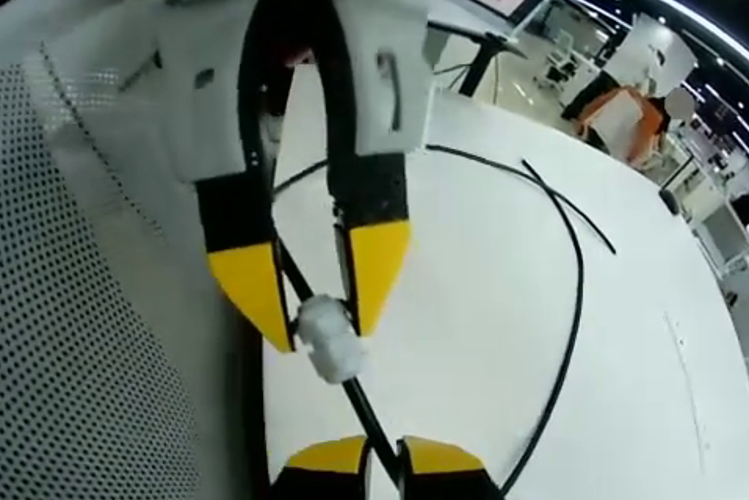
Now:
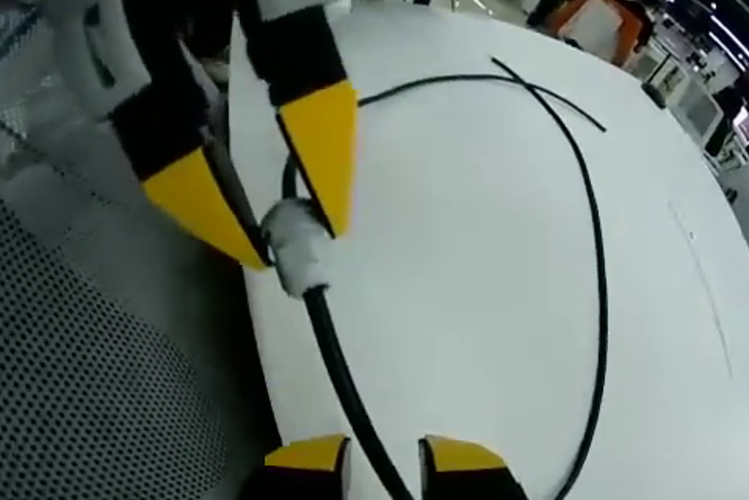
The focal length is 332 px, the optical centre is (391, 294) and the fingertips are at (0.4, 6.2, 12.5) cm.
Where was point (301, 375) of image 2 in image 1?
[286, 417]
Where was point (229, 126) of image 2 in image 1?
[272, 181]
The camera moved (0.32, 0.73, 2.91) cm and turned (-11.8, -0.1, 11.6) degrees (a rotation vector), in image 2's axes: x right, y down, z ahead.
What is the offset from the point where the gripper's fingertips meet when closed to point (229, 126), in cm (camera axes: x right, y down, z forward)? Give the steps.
In image 1: (272, 181)
Lens distortion: too large to triangulate
Depth by eye ≈ 22.5 cm
Right of the camera ≈ -13.4 cm
Down from the camera ≈ -13.9 cm
Offset = (right, down, depth) - fingertips = (-13.4, -13.9, 22.5) - (0.4, 6.2, 12.5) = (-13.8, -20.1, 10.0) cm
If I closed now, would that point be between the fingertips? no
